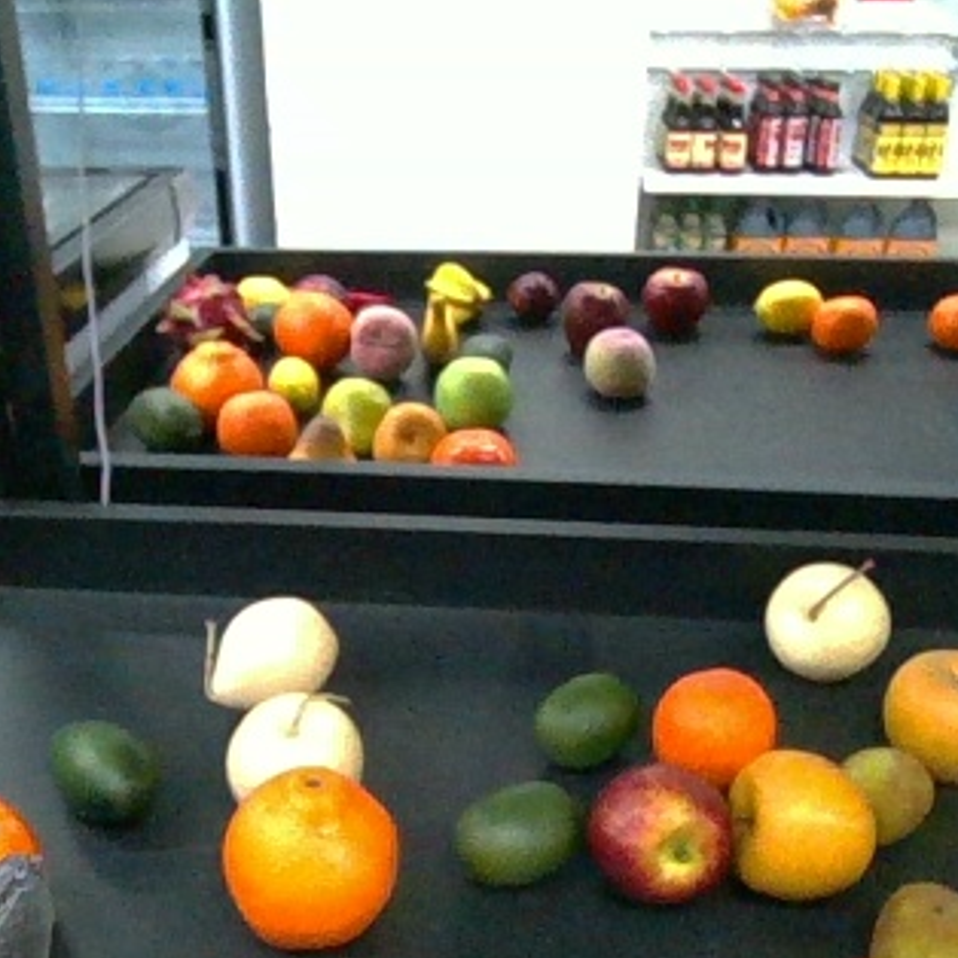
Q1. I'm curious how wide the red apple at [657, 828] is. Give it in centimeters.
A1. Close to 8.1 centimetres.

